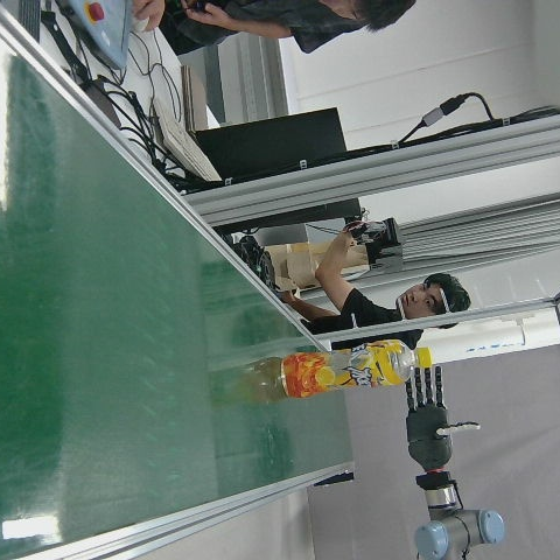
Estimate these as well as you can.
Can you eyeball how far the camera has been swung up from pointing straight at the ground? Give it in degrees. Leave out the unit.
79
